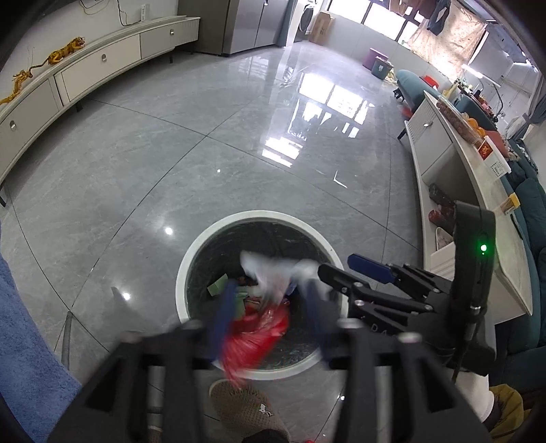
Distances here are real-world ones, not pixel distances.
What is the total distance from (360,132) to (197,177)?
37.54 inches

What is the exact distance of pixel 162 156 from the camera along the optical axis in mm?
670

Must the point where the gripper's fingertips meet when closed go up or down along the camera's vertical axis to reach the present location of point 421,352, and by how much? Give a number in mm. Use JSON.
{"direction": "down", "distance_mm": 18}

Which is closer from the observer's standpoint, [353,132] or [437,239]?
[437,239]

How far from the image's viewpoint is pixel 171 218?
572mm

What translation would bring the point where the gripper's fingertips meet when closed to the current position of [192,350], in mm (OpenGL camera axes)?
(-32, -16, 57)

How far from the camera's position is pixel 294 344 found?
0.975 ft

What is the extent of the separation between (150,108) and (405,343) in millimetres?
1183

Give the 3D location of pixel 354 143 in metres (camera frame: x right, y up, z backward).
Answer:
(0.439, 0.452, -0.972)

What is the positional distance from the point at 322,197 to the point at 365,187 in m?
0.24

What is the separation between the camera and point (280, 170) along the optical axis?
75.0cm

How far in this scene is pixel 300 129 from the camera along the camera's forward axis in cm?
90.8

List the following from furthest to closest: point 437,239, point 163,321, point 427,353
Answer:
point 437,239
point 163,321
point 427,353

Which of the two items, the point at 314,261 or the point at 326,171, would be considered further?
the point at 326,171

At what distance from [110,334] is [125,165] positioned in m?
0.58

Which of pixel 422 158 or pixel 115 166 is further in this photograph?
pixel 422 158

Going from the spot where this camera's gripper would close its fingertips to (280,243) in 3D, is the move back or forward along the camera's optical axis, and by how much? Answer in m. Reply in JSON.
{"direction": "forward", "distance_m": 0.246}

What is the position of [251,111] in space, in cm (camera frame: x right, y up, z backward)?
(-9.4, 57.2, -90.1)

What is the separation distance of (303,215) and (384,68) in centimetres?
287.5

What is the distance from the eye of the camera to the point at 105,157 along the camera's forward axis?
613mm

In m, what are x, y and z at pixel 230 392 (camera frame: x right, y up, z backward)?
(-0.092, -0.366, -0.362)

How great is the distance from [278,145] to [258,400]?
2.847 feet

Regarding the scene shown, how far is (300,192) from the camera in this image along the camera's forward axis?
723 mm

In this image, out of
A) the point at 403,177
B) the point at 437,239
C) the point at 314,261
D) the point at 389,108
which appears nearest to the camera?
the point at 314,261

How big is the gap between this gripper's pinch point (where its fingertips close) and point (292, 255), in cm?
26.2

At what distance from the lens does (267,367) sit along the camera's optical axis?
0.786ft

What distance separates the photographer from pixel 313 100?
1115 millimetres
